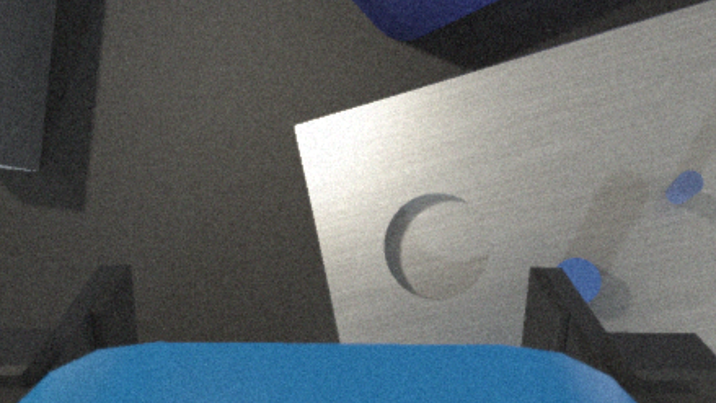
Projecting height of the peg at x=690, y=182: 2.5 cm
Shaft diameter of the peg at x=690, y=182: 0.6 cm
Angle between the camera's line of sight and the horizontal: 73 deg
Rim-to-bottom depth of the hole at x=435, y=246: 0.7 cm
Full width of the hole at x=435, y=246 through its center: 3.0 cm
